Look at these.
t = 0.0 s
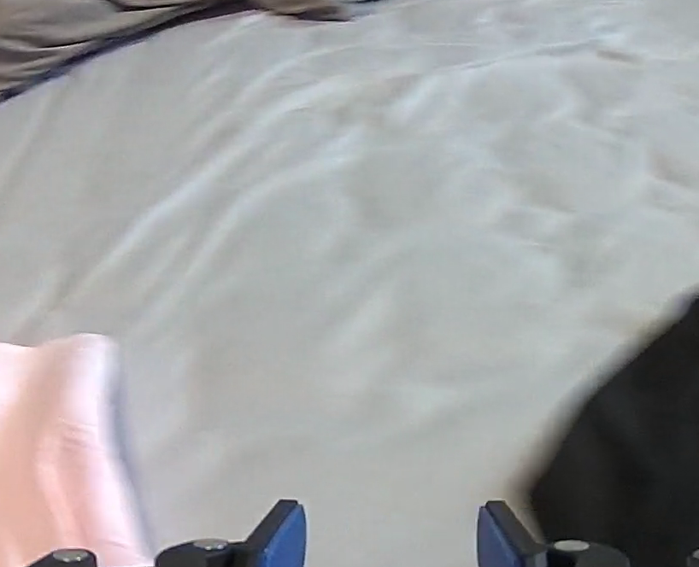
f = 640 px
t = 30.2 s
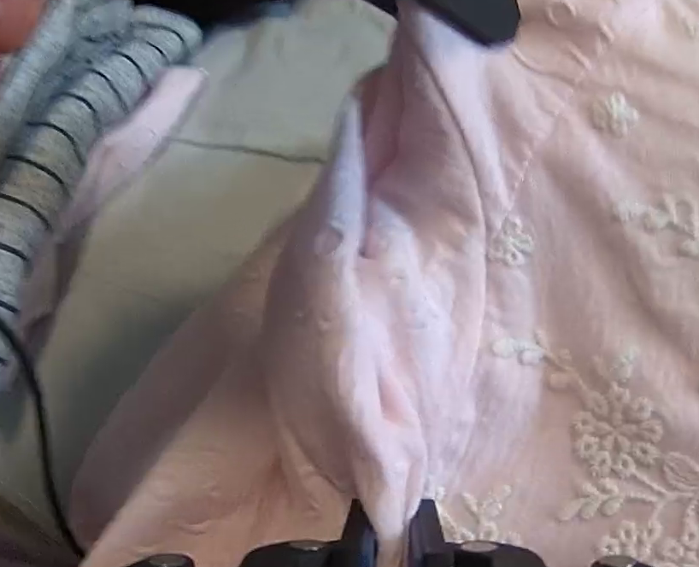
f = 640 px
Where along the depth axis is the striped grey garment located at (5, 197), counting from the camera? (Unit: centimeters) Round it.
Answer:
The striped grey garment located at (5, 197) appears at a camera distance of 29 cm.
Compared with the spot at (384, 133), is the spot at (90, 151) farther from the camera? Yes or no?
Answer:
Yes.
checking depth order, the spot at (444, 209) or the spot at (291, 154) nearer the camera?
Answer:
In the comparison between the spot at (444, 209) and the spot at (291, 154), the closer to the camera is the spot at (444, 209).
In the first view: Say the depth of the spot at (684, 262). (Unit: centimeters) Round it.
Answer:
Along the camera's viewing axis, the spot at (684, 262) is 38 cm out.
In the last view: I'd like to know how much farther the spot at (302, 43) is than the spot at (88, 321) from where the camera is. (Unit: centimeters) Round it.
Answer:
The offset in depth of the spot at (302, 43) relative to the spot at (88, 321) is 8 cm.
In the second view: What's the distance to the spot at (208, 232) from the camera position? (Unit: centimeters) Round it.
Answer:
The distance from the camera to the spot at (208, 232) is 33 cm.
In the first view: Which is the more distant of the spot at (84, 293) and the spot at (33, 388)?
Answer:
Of the two, the spot at (84, 293) and the spot at (33, 388), the farther is the spot at (84, 293).
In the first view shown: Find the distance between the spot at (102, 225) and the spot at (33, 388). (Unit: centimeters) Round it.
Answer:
A straight line from the spot at (102, 225) to the spot at (33, 388) would be 19 cm long.
